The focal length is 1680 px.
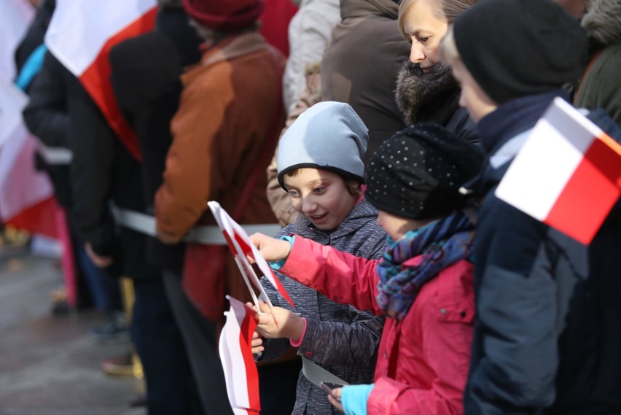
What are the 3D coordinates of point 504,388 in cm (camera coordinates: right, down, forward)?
(32, 30, 278)

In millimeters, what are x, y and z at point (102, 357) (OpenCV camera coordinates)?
(-1418, 1018, 11461)

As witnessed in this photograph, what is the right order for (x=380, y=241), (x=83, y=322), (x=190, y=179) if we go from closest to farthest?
(x=380, y=241) → (x=190, y=179) → (x=83, y=322)

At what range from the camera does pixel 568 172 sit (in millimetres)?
2707

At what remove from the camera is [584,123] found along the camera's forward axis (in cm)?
261

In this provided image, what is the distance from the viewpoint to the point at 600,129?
284 cm

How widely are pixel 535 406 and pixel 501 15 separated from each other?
674 mm

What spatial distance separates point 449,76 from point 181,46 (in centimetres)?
339

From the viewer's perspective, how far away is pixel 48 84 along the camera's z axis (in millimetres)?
9211

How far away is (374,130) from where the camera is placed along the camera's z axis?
502 centimetres

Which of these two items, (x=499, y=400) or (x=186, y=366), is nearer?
(x=499, y=400)

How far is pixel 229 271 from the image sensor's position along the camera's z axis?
6.93m

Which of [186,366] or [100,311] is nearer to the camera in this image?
[186,366]

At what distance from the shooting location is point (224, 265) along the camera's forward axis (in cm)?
699

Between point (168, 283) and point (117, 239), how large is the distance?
3.57ft

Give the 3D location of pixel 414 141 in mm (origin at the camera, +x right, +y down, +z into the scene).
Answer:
(203, -130, 3289)

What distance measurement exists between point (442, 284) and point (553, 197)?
46cm

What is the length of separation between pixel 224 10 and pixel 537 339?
4219 millimetres

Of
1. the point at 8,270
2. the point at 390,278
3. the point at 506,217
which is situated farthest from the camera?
the point at 8,270

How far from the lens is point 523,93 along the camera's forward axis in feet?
9.58

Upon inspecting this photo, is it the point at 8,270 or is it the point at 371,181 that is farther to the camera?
the point at 8,270

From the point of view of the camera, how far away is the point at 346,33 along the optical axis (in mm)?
5219

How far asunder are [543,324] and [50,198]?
10710mm
